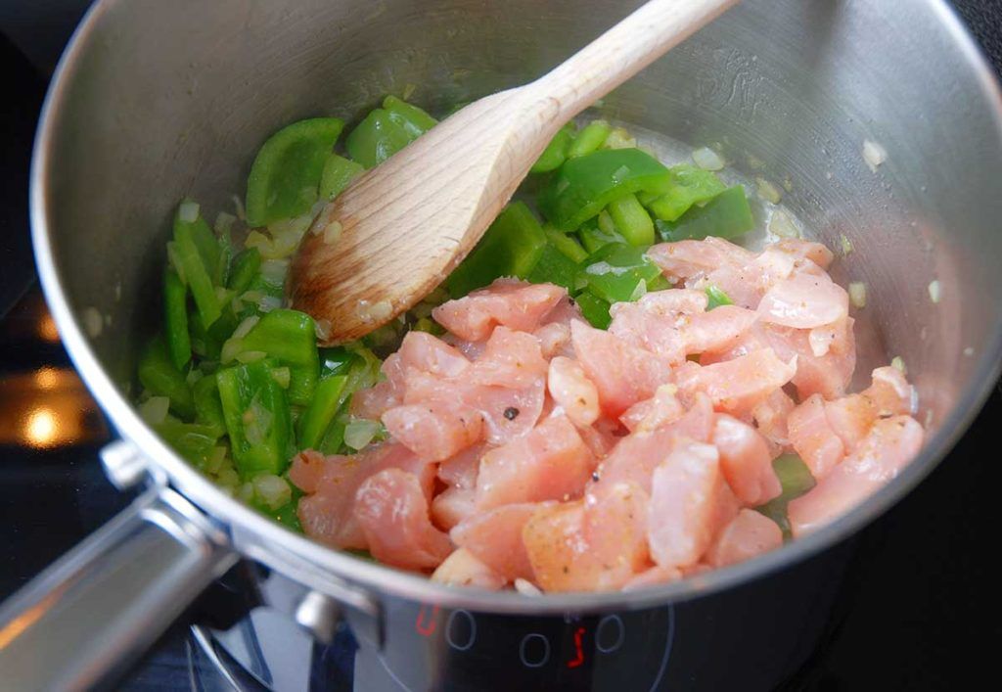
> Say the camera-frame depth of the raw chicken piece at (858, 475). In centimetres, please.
Roughly 38.2 cm from the viewpoint.
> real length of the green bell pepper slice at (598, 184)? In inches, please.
Around 1.6 in long.
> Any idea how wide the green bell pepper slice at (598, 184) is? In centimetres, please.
Maybe 1.7 cm.
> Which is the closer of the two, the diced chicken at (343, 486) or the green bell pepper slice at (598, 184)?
Closer: the diced chicken
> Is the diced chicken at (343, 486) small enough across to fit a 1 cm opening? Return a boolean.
false
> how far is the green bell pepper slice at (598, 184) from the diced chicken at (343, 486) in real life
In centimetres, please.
That's roughly 13.7 cm.
